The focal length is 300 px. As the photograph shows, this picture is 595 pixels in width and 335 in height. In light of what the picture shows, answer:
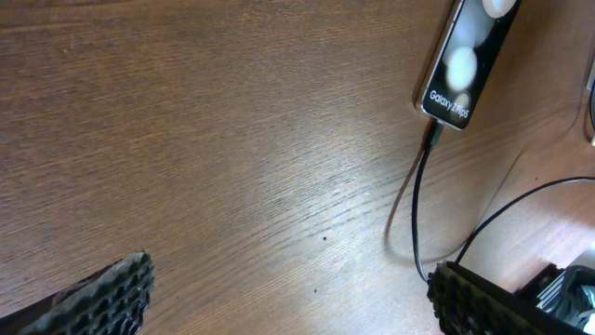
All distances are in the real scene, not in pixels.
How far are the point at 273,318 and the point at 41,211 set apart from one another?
0.169 metres

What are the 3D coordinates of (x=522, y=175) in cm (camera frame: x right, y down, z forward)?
(28.3, 0.9, 37.7)

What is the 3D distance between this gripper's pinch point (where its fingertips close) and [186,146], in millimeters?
99

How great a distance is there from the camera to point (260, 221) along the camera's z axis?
0.656 feet

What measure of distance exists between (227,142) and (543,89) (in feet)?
1.197

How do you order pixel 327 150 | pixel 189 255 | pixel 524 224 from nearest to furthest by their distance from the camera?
1. pixel 189 255
2. pixel 327 150
3. pixel 524 224

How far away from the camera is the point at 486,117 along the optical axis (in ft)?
0.973

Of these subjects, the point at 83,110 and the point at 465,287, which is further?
the point at 83,110

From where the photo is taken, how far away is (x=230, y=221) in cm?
18.9

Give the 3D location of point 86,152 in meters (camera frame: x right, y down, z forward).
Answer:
(-0.098, -0.007, 0.139)

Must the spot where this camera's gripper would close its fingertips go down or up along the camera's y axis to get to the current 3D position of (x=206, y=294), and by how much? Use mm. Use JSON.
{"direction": "down", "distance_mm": 49}

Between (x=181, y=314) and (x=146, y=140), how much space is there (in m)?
0.115

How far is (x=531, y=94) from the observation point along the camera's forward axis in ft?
1.074

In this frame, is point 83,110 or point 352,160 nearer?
point 83,110

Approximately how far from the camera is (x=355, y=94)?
20.7 cm

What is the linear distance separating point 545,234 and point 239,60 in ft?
1.871

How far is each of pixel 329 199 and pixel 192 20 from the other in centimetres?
14.4

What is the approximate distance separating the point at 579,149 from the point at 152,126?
1.895ft

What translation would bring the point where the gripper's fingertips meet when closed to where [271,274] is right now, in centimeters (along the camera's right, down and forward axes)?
(-1.9, 4.3, 12.3)

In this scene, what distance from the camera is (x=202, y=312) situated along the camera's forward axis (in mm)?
199

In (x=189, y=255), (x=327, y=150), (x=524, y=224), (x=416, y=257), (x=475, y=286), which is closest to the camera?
(x=475, y=286)

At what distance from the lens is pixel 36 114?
0.126 meters

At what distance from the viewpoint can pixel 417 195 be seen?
27.2 cm

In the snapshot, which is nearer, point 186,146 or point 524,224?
point 186,146

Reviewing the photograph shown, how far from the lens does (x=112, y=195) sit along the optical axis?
150 millimetres

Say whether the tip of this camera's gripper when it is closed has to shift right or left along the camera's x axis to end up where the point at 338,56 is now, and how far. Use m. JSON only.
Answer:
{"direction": "right", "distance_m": 0.027}

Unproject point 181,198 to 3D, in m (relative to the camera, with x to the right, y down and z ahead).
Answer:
(-0.065, 0.017, 0.168)
